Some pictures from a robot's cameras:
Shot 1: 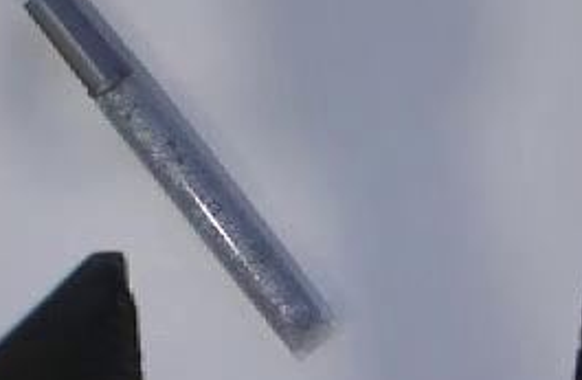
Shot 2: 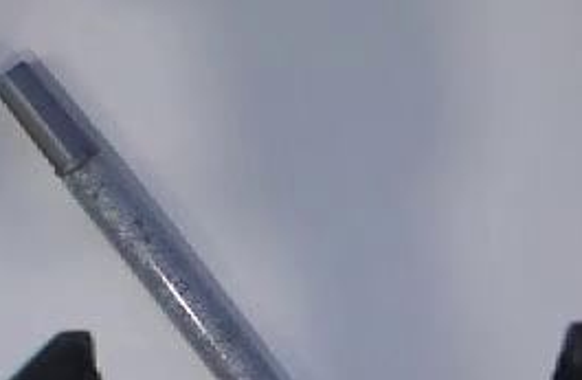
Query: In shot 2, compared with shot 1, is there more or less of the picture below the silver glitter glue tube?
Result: less
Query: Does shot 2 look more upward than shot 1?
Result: yes
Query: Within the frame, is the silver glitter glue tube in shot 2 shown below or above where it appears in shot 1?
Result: below
